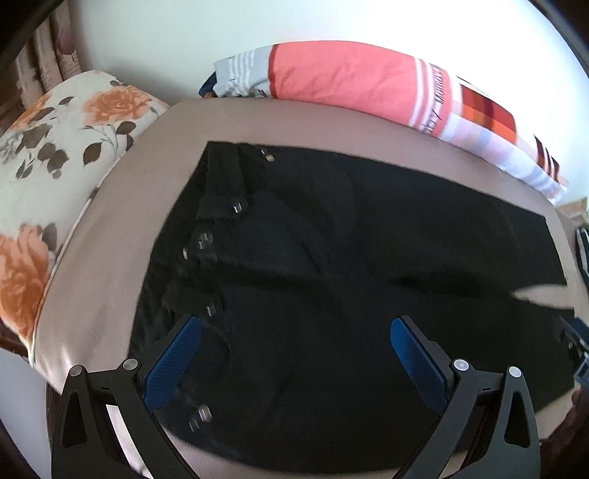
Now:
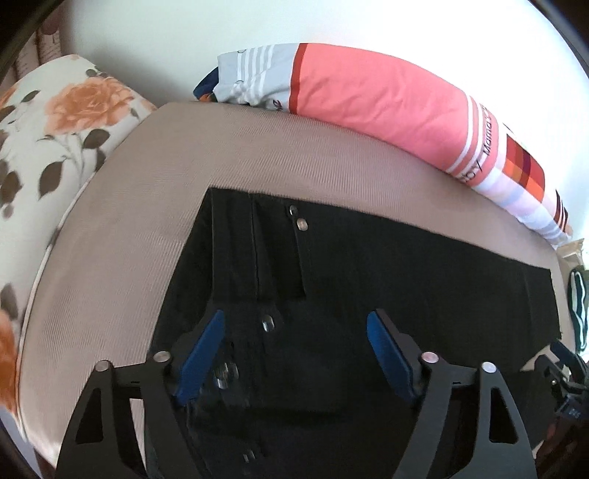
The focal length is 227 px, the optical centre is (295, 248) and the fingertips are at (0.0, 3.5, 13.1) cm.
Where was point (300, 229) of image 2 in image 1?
[268, 161]
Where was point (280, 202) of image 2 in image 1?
[255, 147]
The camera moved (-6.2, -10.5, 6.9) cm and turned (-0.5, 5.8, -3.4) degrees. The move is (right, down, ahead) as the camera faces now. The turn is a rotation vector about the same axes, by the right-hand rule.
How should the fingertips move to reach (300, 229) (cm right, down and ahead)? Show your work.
Same point in image 1: (268, 161)
Lens distortion: too large to triangulate
Depth ≈ 21.2 cm
Right of the camera = (x - centre x) · depth / focal length = (300 - 295) · 21.2 / 227 = 0.5 cm
Down from the camera = (y - centre y) · depth / focal length = (229 - 248) · 21.2 / 227 = -1.8 cm
From the fingertips = (right, down, depth) - fingertips = (0.5, -1.8, 21.2) - (0.0, 3.5, 13.1) = (0.5, -5.3, 8.1) cm
Between the fingers? no
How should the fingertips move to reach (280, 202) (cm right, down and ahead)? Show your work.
Same point in image 1: (255, 147)
Lens distortion: too large to triangulate
Depth ≈ 21.9 cm
Right of the camera = (x - centre x) · depth / focal length = (280 - 295) · 21.9 / 227 = -1.4 cm
Down from the camera = (y - centre y) · depth / focal length = (202 - 248) · 21.9 / 227 = -4.4 cm
From the fingertips = (right, down, depth) - fingertips = (-1.4, -4.4, 21.9) - (0.0, 3.5, 13.1) = (-1.4, -7.9, 8.8) cm
Between the fingers? no
